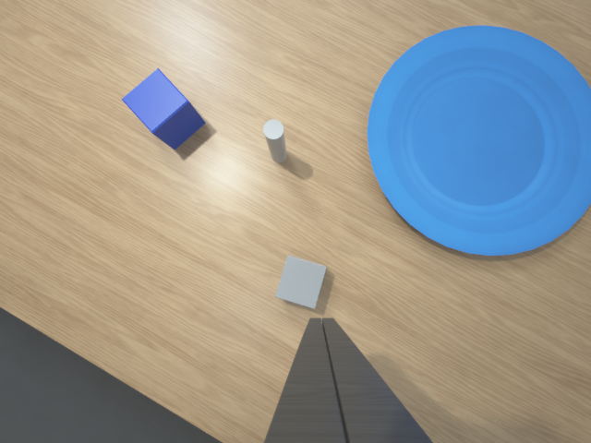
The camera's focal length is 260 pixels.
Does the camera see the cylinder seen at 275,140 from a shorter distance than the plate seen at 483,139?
yes
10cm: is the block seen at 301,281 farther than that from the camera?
yes
